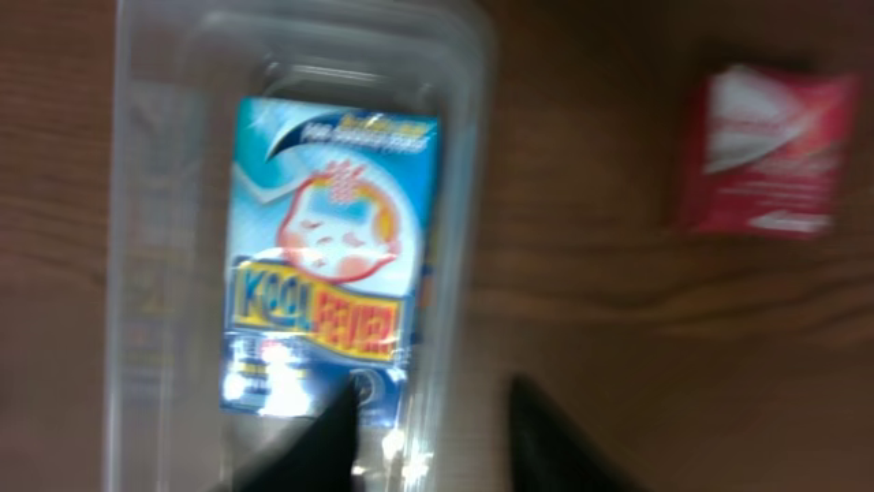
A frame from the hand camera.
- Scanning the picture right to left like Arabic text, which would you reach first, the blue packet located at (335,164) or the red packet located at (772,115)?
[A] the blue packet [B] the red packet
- B
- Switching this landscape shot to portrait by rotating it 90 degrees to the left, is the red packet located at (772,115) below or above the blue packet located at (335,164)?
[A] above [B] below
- A
